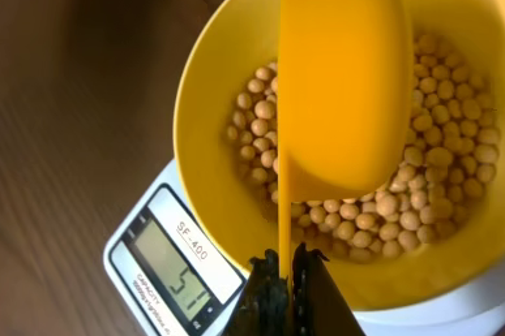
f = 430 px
TCP lateral offset to the bowl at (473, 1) = Right by 6.0 centimetres.
distance, fingertips to the scoop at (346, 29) = 6.2 centimetres.
distance, fingertips to the scale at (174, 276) = 12.7 centimetres.
vertical aim offset for the bowl, gripper frame = Up by 5.7 centimetres.
the bowl depth (from camera) = 12.8 centimetres.
